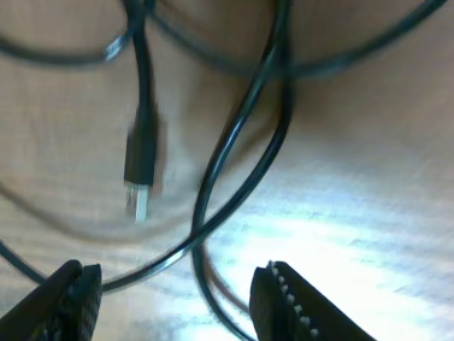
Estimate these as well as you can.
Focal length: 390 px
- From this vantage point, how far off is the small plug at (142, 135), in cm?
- 15.7 cm.
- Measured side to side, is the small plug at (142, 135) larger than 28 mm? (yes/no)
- No.
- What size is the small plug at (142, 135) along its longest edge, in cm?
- 4.6 cm.
